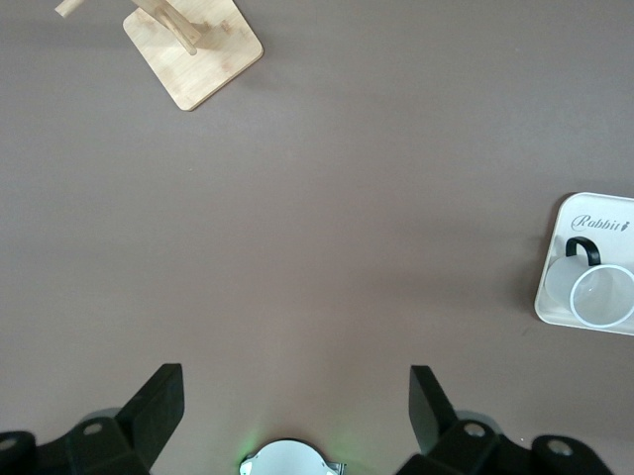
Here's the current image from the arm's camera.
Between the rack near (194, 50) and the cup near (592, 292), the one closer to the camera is the rack.
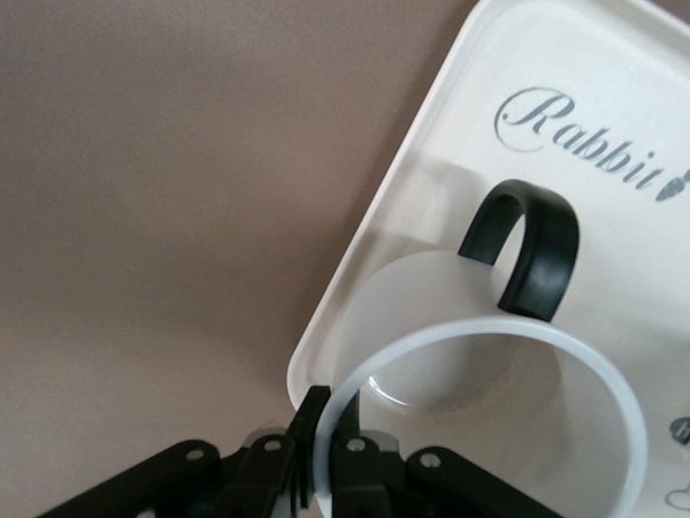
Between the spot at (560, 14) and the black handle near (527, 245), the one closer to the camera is the black handle near (527, 245).
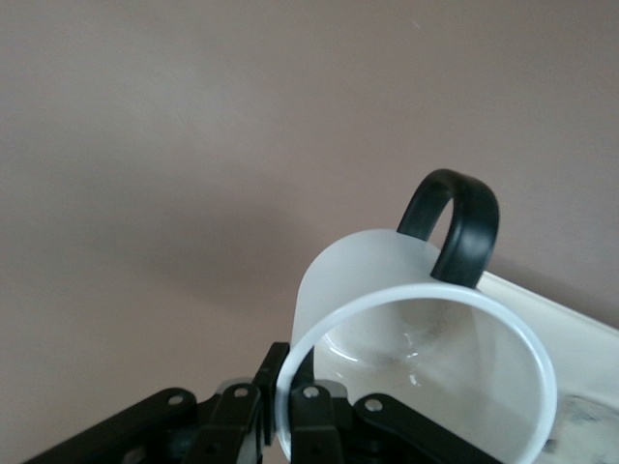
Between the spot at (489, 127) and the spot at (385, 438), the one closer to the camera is the spot at (385, 438).
